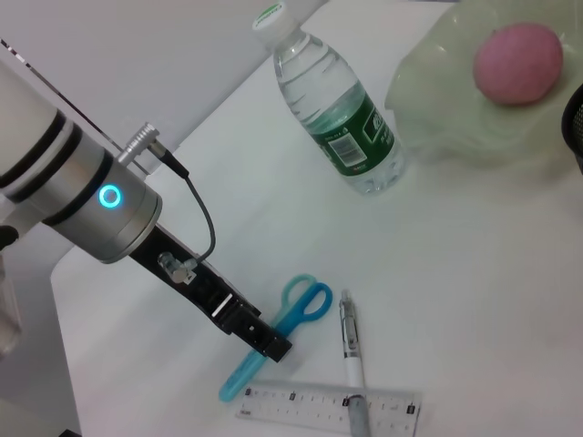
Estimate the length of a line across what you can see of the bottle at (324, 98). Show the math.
True span ≈ 5.8 cm
Opposite edges: (296, 117), (357, 78)
Span in pixels = √((357 − 296)² + (117 − 78)²) = 72 px
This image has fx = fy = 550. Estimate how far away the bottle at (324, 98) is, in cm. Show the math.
Depth = focal length × true span ÷ span in pixels = 550 × 5.8 ÷ 72 = 44.3 cm
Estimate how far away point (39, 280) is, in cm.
81.6
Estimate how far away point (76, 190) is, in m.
0.321
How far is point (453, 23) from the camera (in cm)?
50.9
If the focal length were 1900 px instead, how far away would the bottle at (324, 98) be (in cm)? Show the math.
Depth = focal length × true span ÷ span in pixels = 1900 × 5.8 ÷ 72 = 153.1 cm
